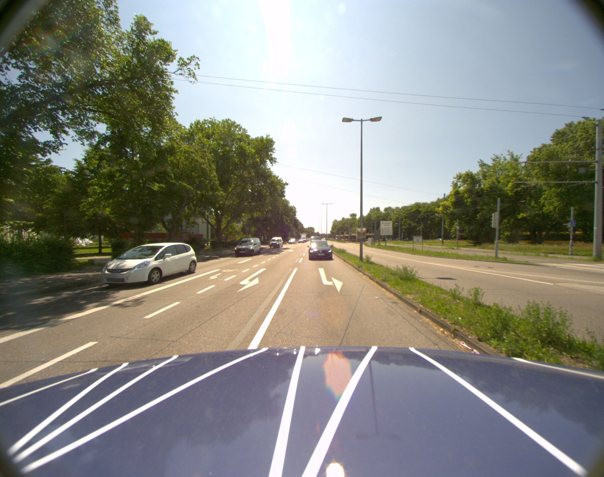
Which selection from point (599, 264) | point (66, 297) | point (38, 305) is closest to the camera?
point (38, 305)

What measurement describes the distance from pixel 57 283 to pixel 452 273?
1676 cm

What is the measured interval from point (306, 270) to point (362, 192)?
5726 millimetres

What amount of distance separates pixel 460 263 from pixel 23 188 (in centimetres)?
2366

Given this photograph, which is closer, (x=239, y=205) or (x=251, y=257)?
(x=251, y=257)

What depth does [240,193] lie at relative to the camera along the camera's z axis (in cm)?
3630

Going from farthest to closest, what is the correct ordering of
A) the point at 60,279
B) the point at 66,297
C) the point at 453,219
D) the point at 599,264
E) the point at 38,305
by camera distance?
the point at 453,219, the point at 599,264, the point at 60,279, the point at 66,297, the point at 38,305

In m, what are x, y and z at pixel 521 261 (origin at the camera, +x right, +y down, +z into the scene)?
(17.01, 1.58, 16.55)

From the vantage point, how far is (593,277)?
31.6ft

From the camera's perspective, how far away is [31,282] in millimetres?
8191

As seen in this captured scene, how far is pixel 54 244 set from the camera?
10.2m

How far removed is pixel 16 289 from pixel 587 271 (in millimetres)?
25402

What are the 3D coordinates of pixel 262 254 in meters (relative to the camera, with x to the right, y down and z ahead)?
(-4.47, 1.50, 23.05)

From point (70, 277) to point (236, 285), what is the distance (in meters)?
7.76

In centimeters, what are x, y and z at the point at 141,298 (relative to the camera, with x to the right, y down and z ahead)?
(-491, 174, 644)

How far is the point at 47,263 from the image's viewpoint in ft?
30.8

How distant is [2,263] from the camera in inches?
313

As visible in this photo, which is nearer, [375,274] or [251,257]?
[375,274]

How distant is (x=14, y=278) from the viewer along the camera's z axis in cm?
825

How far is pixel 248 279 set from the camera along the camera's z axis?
29.4 ft

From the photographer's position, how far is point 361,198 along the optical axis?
41.7 feet

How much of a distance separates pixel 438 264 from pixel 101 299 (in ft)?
54.5

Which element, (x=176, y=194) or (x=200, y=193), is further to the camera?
(x=200, y=193)
